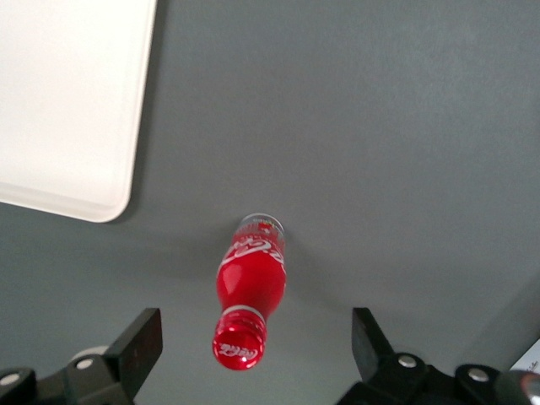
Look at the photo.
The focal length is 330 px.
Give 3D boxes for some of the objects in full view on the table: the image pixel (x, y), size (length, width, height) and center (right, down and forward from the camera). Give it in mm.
- red coca-cola bottle: [251, 274], [44, 39, 188], [-12, 44, 254] mm

